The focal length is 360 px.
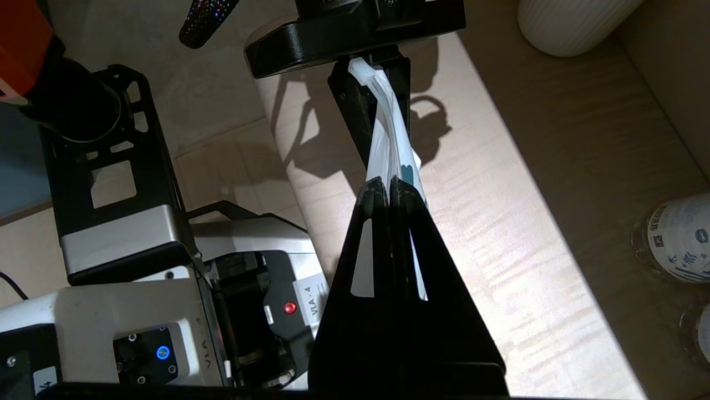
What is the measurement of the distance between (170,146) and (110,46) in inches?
22.53

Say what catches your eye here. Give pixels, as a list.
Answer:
- bag [388,133]

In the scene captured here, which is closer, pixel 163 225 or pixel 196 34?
pixel 196 34

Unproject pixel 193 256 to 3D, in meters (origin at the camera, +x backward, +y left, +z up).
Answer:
(-0.503, 0.231, -0.080)

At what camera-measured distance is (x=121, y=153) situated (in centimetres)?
51.6

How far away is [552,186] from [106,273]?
55.0cm

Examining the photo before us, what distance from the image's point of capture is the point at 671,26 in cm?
30.8

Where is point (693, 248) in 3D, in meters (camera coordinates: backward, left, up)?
(-0.254, -0.243, -0.035)

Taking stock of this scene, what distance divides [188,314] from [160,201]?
0.165m

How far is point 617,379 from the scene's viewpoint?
0.962ft

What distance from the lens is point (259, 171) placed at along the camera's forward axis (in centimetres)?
125.6

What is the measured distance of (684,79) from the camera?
12.37 inches

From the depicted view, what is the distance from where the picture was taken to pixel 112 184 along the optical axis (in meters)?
0.515

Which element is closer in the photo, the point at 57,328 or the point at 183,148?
the point at 57,328

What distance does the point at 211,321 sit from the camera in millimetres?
482

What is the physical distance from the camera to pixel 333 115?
1.181 feet

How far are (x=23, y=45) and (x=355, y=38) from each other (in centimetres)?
39.2

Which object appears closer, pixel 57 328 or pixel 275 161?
pixel 57 328
